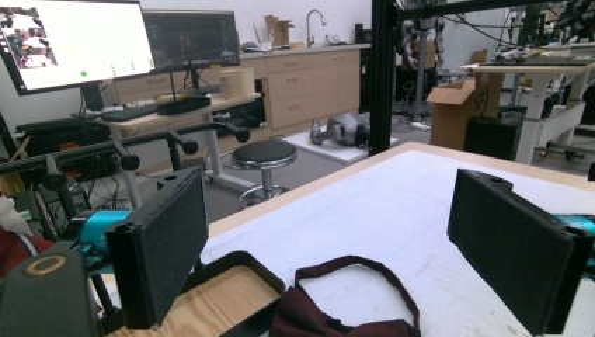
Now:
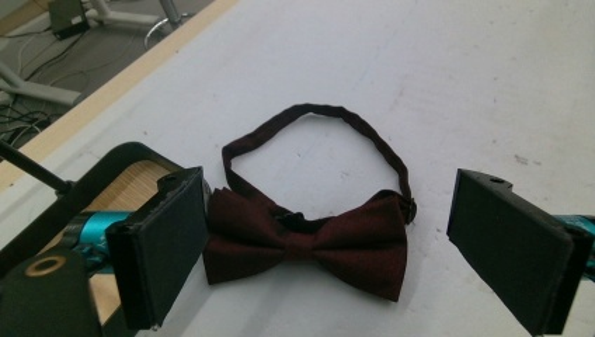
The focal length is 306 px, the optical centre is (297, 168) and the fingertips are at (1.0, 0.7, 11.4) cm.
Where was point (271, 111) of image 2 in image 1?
[332, 256]
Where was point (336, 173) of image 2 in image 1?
[369, 305]
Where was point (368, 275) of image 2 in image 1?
out of view
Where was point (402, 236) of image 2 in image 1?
out of view
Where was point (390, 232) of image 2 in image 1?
out of view
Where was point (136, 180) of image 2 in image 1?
[236, 276]
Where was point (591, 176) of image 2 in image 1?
out of view
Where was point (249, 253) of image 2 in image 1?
[300, 334]
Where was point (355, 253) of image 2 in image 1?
out of view
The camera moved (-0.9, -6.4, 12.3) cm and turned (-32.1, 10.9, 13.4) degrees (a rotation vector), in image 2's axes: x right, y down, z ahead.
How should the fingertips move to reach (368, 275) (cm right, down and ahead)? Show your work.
Match in image 1: out of view, so can't triangulate
Depth ≈ 16.8 cm
Right of the camera = (x − centre x) × depth / focal length = (368 − 297) × 16.8 / 306 = 3.9 cm
Down from the camera = (y − centre y) × depth / focal length = (275 − 168) × 16.8 / 306 = 5.9 cm
From the fingertips = (right, down, depth) − fingertips = (3.9, 5.9, 16.8) − (1.0, 0.7, 11.4) = (2.9, 5.2, 5.4) cm
Would closing now pinch that exact spot? no
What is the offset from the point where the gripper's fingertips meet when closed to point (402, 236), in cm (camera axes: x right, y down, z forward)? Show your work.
Match in image 1: out of view, so can't triangulate
Depth ≈ 17.3 cm
Right of the camera = (x − centre x) × depth / focal length = (402 − 297) × 17.3 / 306 = 5.9 cm
Down from the camera = (y − centre y) × depth / focal length = (236 − 168) × 17.3 / 306 = 3.8 cm
From the fingertips = (right, down, depth) − fingertips = (5.9, 3.8, 17.3) − (1.0, 0.7, 11.4) = (4.9, 3.1, 5.9) cm
Would closing now pinch that exact spot? no
